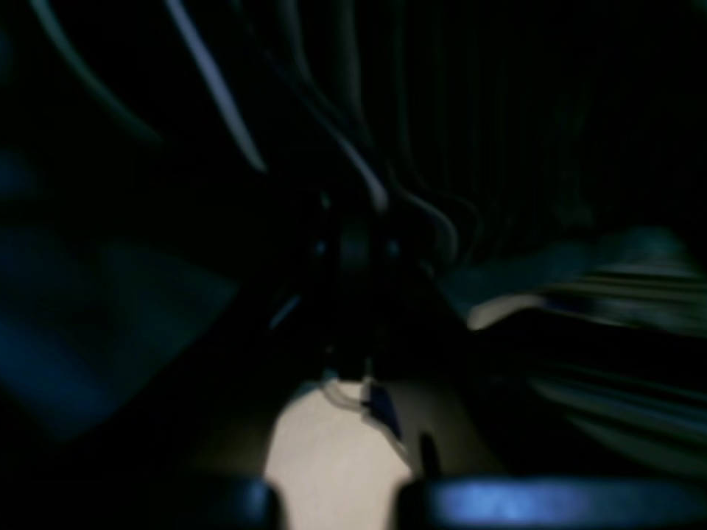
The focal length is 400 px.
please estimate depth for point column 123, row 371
120 mm
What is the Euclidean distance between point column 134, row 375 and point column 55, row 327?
26 mm
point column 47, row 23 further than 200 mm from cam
No
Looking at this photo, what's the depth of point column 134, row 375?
121 mm
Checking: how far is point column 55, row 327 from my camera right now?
112 mm
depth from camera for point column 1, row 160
102 mm
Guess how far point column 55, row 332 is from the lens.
112 mm
